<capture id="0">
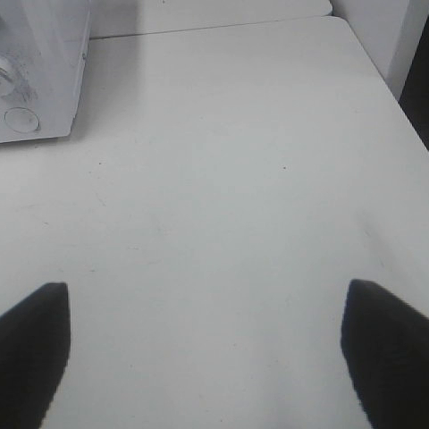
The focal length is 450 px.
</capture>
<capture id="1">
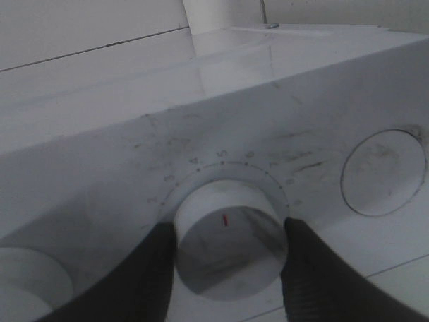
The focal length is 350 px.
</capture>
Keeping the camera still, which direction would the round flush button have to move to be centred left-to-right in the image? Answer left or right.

Left.

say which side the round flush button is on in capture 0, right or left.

Left.

